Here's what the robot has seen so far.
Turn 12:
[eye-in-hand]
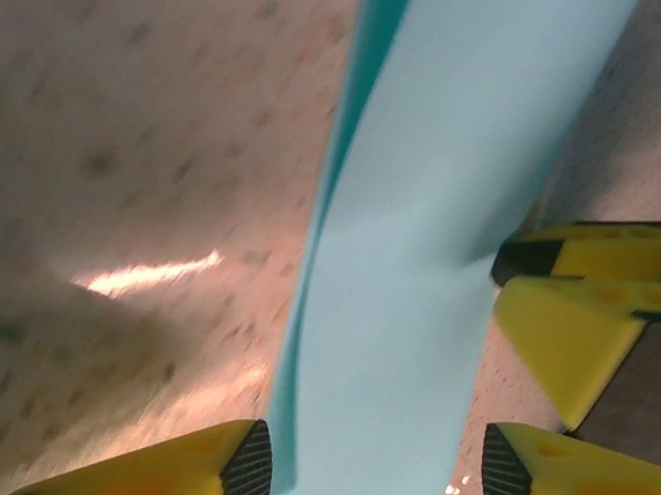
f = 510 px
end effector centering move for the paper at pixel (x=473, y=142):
Right: 0.025 meters, then up: 0.039 meters.
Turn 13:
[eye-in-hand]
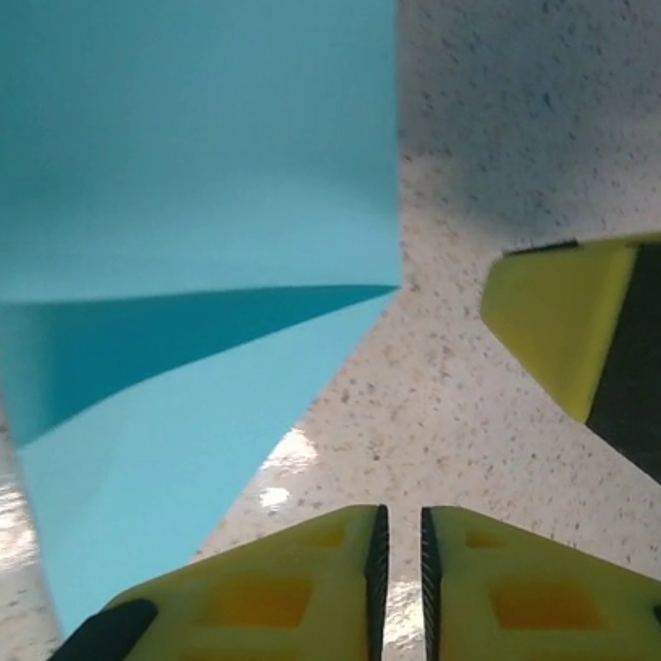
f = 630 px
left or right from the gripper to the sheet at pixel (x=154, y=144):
Left.
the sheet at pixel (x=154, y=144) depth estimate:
0.154 meters.
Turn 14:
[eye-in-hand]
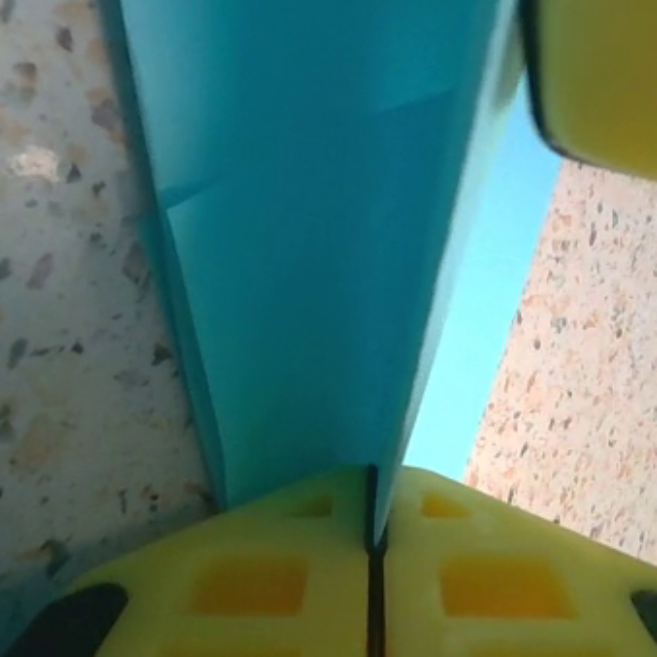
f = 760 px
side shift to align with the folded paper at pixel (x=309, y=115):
Left: 0.008 meters.
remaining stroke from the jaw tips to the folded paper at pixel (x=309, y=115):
0.010 meters.
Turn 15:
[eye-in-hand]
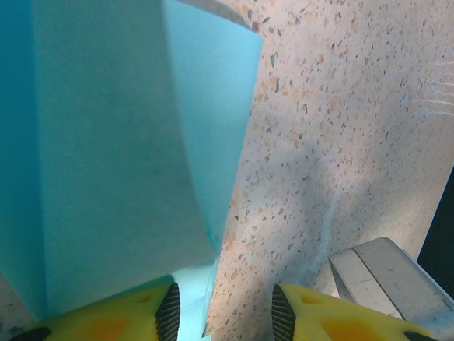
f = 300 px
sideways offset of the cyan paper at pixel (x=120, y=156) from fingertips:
Left: 0.023 meters.
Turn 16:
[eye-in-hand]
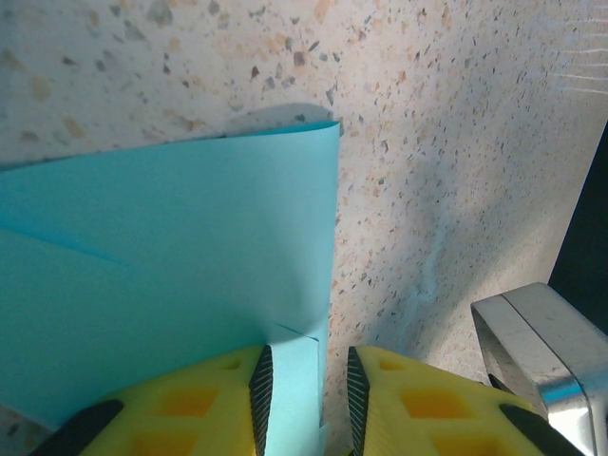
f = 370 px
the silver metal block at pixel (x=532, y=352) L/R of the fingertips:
Right.
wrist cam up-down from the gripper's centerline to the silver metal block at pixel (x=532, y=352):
Up: 0.002 meters.
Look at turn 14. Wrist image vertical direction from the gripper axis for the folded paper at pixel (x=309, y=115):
Up.
